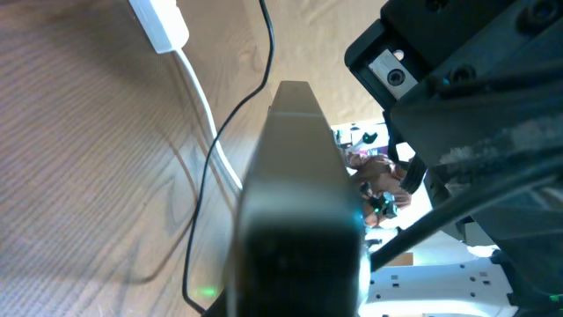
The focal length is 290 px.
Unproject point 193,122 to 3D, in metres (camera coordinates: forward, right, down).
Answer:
(0.394, -0.125, -0.049)

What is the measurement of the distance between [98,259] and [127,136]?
0.112 meters

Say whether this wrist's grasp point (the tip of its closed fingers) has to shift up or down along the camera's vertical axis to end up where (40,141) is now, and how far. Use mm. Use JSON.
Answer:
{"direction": "up", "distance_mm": 46}

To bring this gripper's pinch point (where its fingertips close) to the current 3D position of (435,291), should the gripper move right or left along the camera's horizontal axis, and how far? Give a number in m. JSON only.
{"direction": "right", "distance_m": 0.186}

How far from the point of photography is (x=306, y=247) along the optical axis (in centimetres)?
4.1

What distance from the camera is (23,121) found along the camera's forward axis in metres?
0.188

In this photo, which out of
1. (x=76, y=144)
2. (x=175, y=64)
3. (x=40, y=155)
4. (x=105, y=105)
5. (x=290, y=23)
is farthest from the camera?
(x=290, y=23)

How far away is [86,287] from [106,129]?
0.421ft

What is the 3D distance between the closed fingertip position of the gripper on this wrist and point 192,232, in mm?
288

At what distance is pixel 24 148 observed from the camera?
18.6 cm

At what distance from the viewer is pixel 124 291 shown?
245 mm

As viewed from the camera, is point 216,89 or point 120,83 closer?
point 120,83

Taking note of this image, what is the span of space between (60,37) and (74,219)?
14.2 centimetres

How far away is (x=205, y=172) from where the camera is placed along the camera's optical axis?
403 mm

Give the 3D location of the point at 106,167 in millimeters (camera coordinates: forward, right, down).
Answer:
(245, -153, 8)

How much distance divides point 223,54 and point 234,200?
0.891ft

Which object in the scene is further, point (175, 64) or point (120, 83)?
point (175, 64)

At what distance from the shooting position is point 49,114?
205mm

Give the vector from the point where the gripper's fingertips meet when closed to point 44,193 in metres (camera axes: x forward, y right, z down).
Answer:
(0.098, -0.163, -0.010)

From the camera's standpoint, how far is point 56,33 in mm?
219

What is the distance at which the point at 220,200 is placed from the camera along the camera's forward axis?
44.0cm

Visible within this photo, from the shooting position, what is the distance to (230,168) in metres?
0.465

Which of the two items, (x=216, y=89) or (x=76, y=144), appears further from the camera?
(x=216, y=89)

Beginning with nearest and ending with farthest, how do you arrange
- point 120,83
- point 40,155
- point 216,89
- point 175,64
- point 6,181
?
point 6,181 < point 40,155 < point 120,83 < point 175,64 < point 216,89

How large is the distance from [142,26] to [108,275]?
258 millimetres

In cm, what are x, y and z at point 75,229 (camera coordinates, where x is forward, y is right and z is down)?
(21.1, -15.5, 5.3)

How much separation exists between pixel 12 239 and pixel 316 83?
2.331 ft
